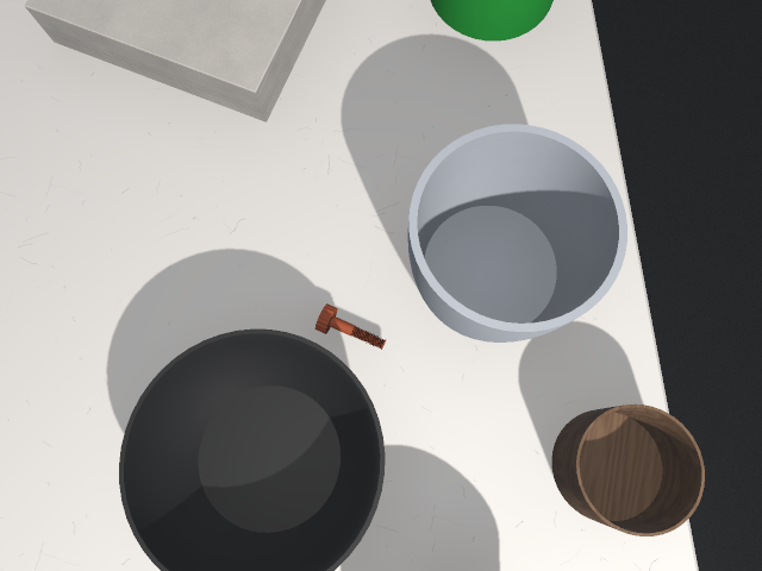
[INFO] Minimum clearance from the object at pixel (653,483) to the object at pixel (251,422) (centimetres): 8
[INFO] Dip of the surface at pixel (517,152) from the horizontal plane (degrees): 88
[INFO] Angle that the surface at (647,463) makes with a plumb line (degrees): 90
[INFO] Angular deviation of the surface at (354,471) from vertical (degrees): 35
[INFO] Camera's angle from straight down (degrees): 13
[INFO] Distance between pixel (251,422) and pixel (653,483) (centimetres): 20
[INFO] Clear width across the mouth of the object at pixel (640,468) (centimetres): 5
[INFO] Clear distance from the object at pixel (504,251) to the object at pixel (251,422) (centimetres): 5
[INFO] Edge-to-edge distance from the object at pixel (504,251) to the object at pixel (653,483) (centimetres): 4
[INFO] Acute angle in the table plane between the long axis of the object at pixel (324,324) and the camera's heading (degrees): 65
